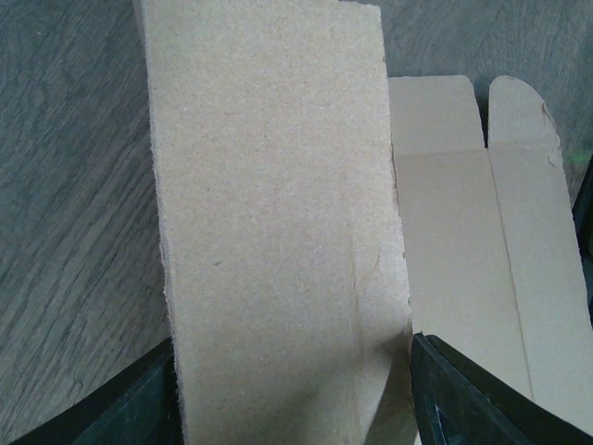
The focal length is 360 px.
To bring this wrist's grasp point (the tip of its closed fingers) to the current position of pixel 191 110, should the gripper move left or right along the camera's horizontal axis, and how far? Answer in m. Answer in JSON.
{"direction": "left", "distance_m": 0.024}

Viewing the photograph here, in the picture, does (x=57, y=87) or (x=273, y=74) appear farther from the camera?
(x=57, y=87)

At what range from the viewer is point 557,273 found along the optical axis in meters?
0.297

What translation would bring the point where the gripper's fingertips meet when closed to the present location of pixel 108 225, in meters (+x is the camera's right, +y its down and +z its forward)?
(-0.126, -0.035, 0.142)

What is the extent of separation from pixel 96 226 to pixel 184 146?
193 millimetres

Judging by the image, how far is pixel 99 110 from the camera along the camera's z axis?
0.795 feet

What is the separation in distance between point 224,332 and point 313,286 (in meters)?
0.022

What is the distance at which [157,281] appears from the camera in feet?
0.786

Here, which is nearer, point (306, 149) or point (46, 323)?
point (306, 149)

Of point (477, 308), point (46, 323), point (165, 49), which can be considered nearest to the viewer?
point (165, 49)

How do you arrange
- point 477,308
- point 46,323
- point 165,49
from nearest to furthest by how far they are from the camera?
point 165,49 < point 46,323 < point 477,308

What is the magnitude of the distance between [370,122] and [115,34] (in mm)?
241

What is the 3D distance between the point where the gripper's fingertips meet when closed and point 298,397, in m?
0.015

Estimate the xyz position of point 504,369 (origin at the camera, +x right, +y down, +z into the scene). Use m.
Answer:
(0.159, 0.112, 0.280)

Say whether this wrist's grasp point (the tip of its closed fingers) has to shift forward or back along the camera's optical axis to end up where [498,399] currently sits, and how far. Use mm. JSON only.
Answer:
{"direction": "back", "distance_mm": 35}

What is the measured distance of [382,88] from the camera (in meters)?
0.089

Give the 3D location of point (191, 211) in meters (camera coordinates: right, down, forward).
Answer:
(-0.023, -0.003, 0.076)

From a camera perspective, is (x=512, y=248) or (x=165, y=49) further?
(x=512, y=248)

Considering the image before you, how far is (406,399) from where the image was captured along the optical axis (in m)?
0.089

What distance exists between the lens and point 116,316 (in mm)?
233

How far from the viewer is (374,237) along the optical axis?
0.287 ft

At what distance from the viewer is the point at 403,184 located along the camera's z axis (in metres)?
0.279

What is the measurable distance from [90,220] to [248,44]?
7.94 inches

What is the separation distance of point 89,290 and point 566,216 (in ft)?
1.221

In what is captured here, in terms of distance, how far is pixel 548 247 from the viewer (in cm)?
29.8

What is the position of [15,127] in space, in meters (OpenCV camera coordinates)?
(-0.184, -0.063, 0.232)
